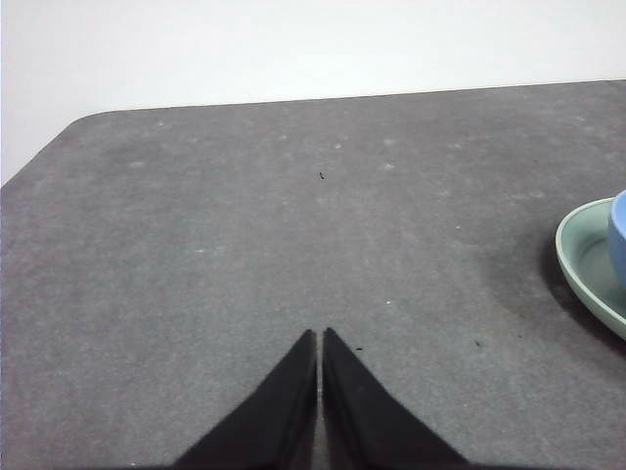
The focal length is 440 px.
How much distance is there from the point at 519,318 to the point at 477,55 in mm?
520

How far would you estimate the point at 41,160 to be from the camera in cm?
52.9

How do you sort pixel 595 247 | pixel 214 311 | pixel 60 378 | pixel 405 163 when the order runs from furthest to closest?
pixel 405 163
pixel 595 247
pixel 214 311
pixel 60 378

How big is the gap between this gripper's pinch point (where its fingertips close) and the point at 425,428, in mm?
51

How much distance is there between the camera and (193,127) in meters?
0.606

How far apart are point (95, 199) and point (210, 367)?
0.262 m

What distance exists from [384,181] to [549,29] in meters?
0.431

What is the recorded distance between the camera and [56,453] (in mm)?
221

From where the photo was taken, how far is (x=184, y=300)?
31.4 centimetres

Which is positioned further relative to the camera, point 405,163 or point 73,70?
point 73,70

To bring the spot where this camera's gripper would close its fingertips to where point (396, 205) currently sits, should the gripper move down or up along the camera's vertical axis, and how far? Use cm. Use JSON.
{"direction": "up", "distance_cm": 5.8}

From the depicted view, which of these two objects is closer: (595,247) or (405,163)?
(595,247)

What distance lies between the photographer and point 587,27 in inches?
26.53

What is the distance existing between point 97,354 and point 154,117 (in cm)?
45.8

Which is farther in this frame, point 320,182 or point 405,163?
point 405,163

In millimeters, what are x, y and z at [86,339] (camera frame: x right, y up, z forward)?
(-149, -66, 285)

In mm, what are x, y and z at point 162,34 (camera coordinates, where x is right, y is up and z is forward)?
(-218, 278, 619)

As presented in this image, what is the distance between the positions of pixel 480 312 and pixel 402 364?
0.072 meters

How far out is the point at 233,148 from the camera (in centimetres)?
54.1

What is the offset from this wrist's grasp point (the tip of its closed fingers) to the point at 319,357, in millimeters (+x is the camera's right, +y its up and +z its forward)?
(-1, -25, 76)

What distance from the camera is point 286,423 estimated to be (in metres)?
0.077

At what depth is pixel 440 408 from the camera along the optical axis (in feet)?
0.776

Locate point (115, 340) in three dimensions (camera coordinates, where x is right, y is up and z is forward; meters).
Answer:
(-0.130, -0.067, 0.284)

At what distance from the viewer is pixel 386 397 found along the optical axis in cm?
8.5

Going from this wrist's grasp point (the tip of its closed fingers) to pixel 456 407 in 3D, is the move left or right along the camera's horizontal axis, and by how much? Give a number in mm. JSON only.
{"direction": "right", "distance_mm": 71}

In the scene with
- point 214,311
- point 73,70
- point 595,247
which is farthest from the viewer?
point 73,70

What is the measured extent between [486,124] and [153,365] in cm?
49.7
